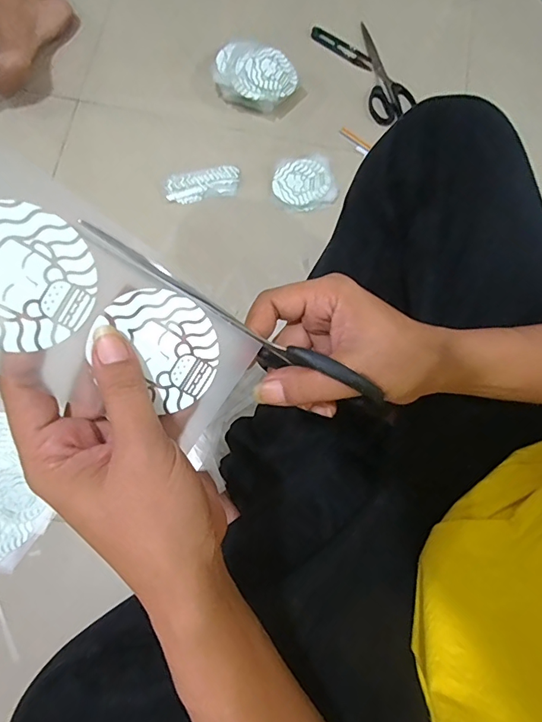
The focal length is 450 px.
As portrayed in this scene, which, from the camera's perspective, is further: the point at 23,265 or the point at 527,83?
the point at 527,83

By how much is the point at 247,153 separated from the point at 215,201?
0.098 metres

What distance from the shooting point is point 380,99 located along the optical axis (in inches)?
29.25

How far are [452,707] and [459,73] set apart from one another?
35.73 inches

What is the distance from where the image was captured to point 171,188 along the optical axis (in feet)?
2.209

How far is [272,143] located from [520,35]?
0.510m

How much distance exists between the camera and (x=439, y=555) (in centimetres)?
35.6

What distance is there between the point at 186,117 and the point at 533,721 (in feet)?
2.612

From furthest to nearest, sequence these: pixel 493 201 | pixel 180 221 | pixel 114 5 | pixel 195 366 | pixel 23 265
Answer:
pixel 114 5, pixel 180 221, pixel 493 201, pixel 195 366, pixel 23 265

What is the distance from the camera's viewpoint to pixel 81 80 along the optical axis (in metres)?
0.717

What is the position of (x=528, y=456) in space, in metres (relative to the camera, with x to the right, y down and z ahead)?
(0.228, 0.085, 0.395)

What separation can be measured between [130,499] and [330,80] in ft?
2.512

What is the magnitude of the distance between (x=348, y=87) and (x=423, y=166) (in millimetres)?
456

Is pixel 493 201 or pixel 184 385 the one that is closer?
pixel 184 385

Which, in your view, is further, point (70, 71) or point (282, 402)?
point (70, 71)

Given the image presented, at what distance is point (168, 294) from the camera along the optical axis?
0.246 meters

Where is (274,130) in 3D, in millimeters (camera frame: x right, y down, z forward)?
(6, -360, 720)

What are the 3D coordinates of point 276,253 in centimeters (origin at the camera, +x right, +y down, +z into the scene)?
(0.8, -15.6, 66.5)

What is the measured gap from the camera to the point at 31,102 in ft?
2.312

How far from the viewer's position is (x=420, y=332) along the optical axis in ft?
0.965

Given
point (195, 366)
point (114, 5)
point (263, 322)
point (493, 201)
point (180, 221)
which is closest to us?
point (195, 366)

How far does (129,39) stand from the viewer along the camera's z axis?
2.413 feet

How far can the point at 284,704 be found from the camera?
26.8 cm
